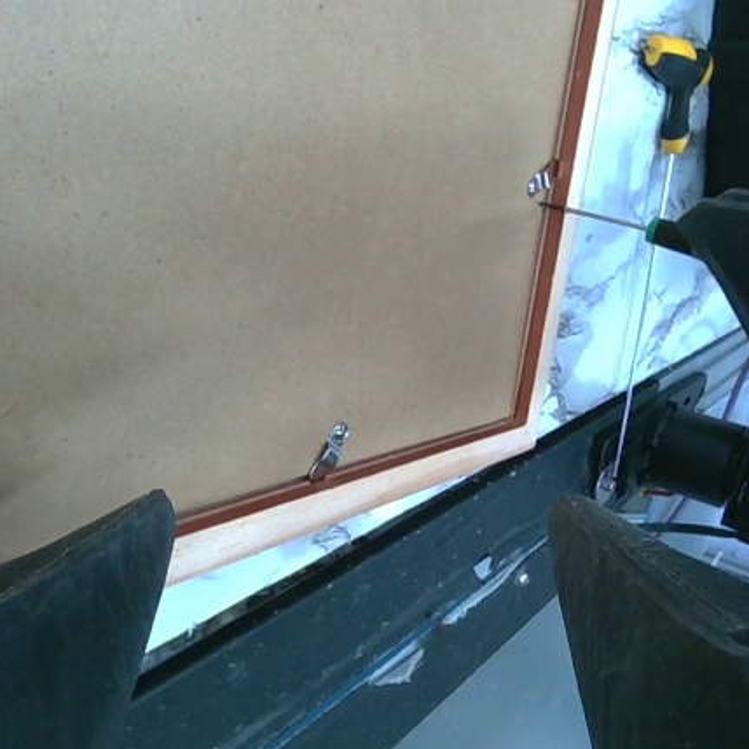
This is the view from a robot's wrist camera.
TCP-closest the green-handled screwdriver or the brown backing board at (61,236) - The brown backing board
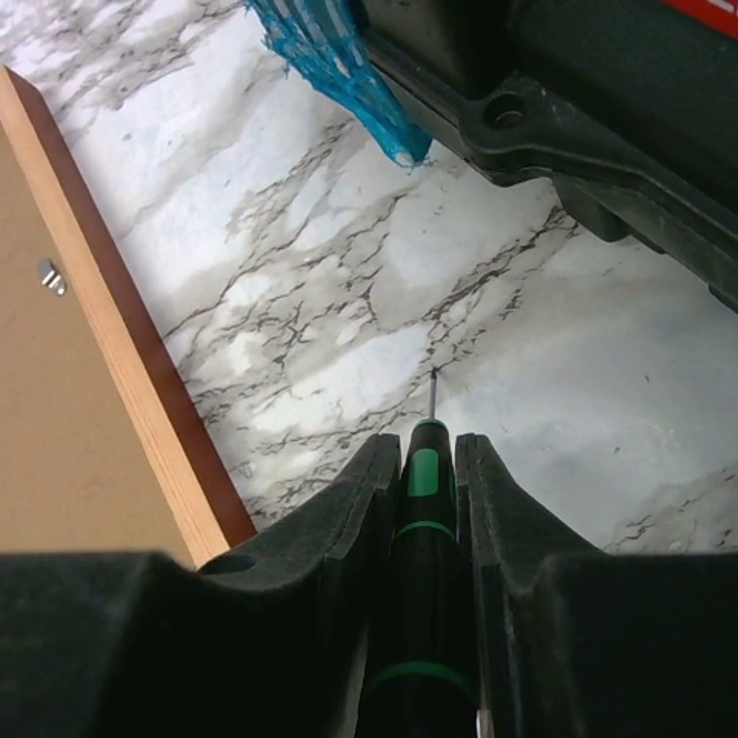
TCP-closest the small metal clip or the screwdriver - The screwdriver
